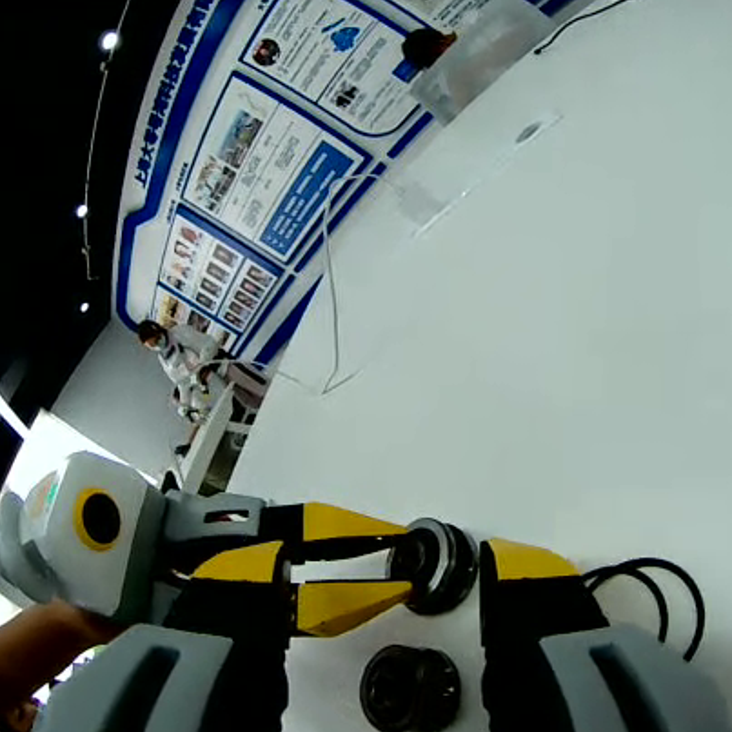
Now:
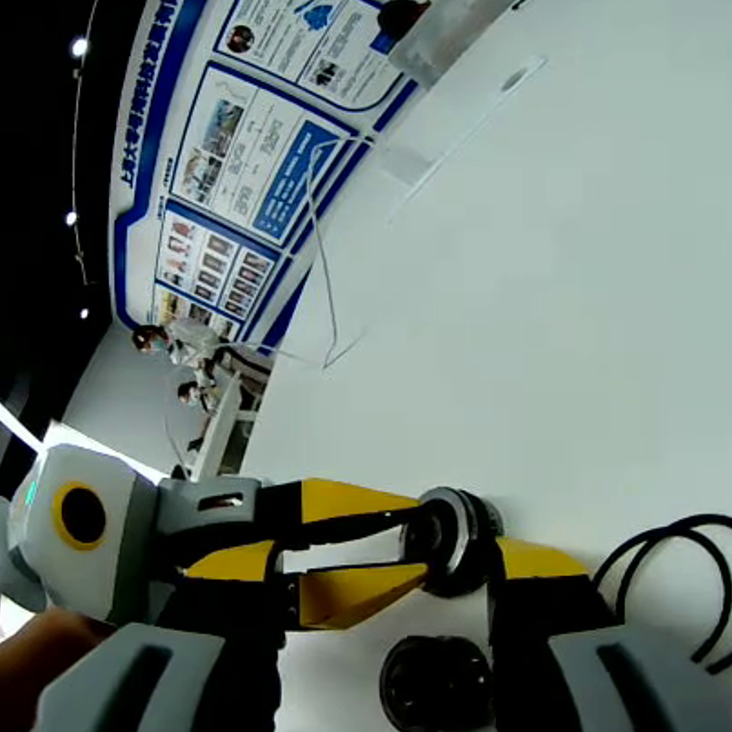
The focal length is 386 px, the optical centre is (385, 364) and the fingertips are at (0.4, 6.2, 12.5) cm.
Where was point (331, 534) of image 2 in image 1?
[328, 552]
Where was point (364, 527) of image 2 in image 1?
[357, 548]
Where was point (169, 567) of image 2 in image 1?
[169, 571]
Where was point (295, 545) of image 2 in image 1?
[295, 560]
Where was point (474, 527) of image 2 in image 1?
[453, 554]
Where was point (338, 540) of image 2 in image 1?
[333, 558]
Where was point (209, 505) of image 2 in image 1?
[216, 519]
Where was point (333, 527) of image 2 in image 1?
[330, 546]
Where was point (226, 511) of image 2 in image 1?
[232, 525]
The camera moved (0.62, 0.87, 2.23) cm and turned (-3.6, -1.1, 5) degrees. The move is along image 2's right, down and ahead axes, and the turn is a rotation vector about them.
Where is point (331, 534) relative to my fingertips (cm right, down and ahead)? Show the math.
In image 1: (328, 552)
Lens distortion: large, but it has little effect on this depth
Without the rotation = (328, 552) rotated by (3.6, 1.1, -5) degrees = (352, 526)
Disparity in x = 352 - 331 = 21 px
Pixels from centre = 352 - 385 = -33 px
Depth = (focal length * move right - pixels from centre * move ahead) / disparity = (386 * 0.62 - (-33) * 2.23) / 21 = (239.32 - (-73.59)) / 21 = 312.91 / 21 = 14.9 cm
Right of the camera ≈ -2.3 cm
Down from the camera ≈ 7.1 cm
Offset = (right, down, depth) - fingertips = (-2.3, 7.1, 14.9) - (0.4, 6.2, 12.5) = (-2.7, 0.9, 2.4) cm
Is that point where the fingertips would close? no
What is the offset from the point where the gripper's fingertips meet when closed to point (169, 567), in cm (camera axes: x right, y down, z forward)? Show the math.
In image 1: (169, 571)
Lens distortion: too large to triangulate
Depth ≈ 14.3 cm
Right of the camera ≈ -10.2 cm
Down from the camera ≈ 9.6 cm
Offset = (right, down, depth) - fingertips = (-10.2, 9.6, 14.3) - (0.4, 6.2, 12.5) = (-10.6, 3.4, 1.8) cm
Is that point where the fingertips would close? no
